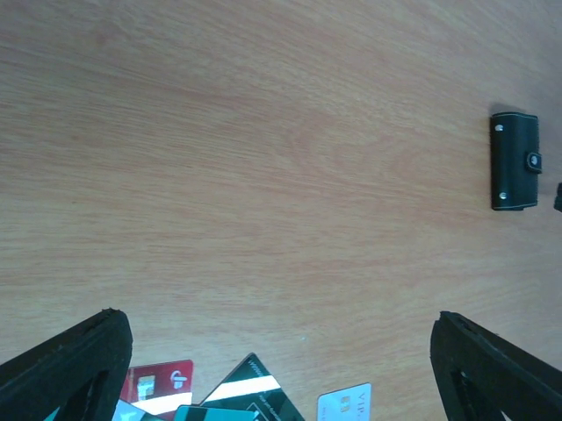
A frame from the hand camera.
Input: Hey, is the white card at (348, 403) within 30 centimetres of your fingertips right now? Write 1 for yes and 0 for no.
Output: 1
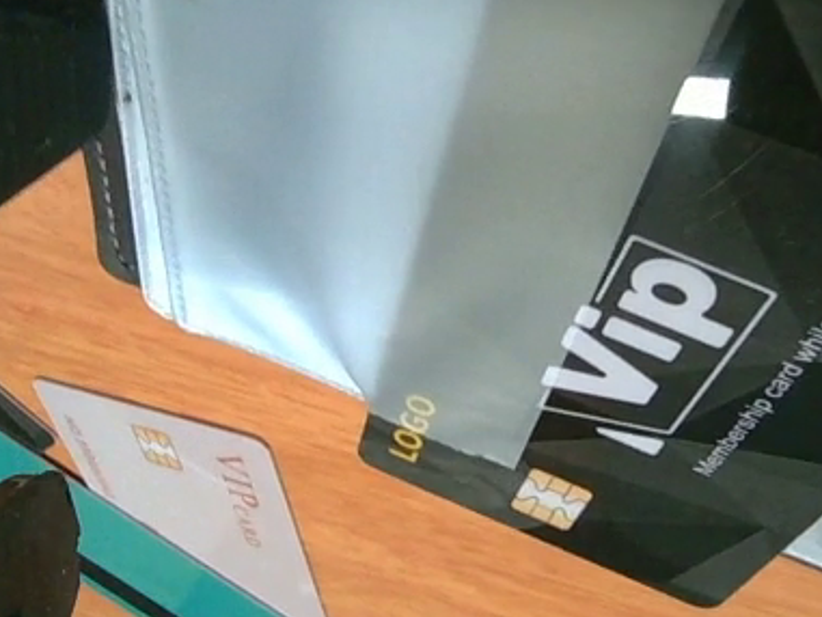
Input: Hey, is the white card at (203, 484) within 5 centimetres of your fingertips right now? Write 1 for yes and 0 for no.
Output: 0
